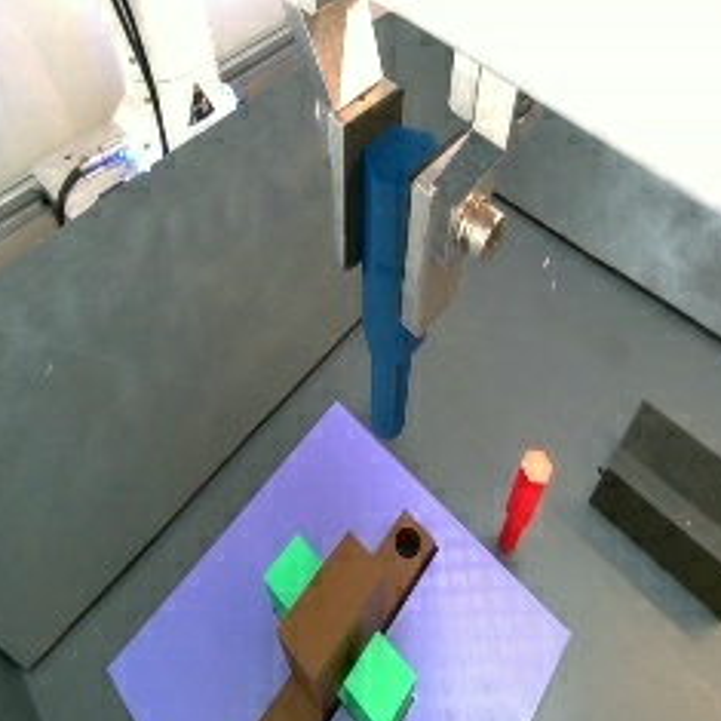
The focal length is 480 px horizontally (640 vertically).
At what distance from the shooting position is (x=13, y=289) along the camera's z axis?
374mm

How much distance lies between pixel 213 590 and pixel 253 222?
0.264 meters

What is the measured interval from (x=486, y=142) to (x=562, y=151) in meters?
0.554

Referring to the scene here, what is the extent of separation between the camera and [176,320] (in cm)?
44.0

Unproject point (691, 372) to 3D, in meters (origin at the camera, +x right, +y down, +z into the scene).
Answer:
(0.355, 0.010, 0.508)

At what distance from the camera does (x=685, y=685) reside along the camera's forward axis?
1.193 feet

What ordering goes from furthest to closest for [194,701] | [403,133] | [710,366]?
[710,366] > [194,701] > [403,133]

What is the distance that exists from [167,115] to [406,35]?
0.285 metres

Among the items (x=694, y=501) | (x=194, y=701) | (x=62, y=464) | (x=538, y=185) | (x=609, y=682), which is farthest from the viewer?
(x=538, y=185)

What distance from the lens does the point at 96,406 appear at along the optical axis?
0.404 meters

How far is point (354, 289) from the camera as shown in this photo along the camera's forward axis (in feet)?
1.781

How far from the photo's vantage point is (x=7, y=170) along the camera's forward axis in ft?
2.500

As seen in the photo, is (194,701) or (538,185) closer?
(194,701)

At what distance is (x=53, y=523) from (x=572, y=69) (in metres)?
0.443

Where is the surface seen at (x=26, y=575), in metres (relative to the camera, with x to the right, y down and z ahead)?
(-0.265, 0.127, 0.375)

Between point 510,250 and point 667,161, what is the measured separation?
57.1 centimetres

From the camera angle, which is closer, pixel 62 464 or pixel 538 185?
pixel 62 464

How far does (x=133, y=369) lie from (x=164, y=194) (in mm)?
122

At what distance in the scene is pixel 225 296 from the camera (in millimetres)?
465

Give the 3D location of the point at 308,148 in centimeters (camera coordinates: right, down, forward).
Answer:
(-5.6, -16.9, 51.4)

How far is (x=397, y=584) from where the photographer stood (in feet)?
1.130

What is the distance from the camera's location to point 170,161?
0.438 m

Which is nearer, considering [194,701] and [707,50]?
[707,50]
